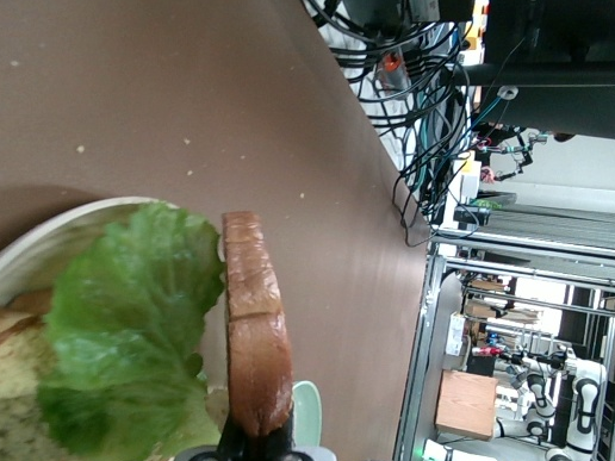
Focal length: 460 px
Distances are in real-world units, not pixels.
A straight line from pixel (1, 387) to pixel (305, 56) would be 35.8 cm long.
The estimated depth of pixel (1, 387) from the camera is 16.1 cm.
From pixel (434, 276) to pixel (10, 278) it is 198.4 cm.
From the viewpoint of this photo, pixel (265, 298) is 15.0 cm away.
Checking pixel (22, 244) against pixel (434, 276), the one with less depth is pixel (22, 244).
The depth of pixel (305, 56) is 42.6 cm.
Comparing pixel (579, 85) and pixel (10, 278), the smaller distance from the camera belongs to pixel (10, 278).
